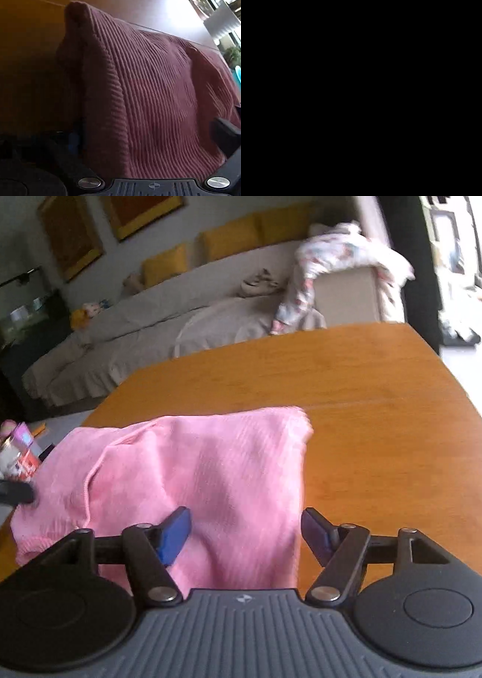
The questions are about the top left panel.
How far is the potted plant seen at 225,19 from me, looking through this camera in cm? Roughly is fine. Answer in JSON.
Answer:
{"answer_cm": 183}
which is deeper the spot at pixel 213,19 or the spot at pixel 57,93
Answer in JSON.
Answer:
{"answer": "spot at pixel 213,19"}
I want the depth gap: how far behind the spot at pixel 0,161 is the spot at pixel 52,0 in cm? Roughly is fine. Answer in JSON.
Answer:
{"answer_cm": 15}
What's the distance between the potted plant seen at 225,19 and the spot at pixel 57,93 in cm? Roughly is fine. Answer in JSON.
Answer:
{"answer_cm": 209}
If you measured from the camera, would the spot at pixel 178,14 or the spot at pixel 61,157 be closer? Answer in JSON.
Answer:
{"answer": "spot at pixel 61,157"}
Straight-line distance, the spot at pixel 178,14 to the spot at pixel 52,0 in cm? Roughly is fine. Answer in JSON.
Answer:
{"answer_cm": 31}
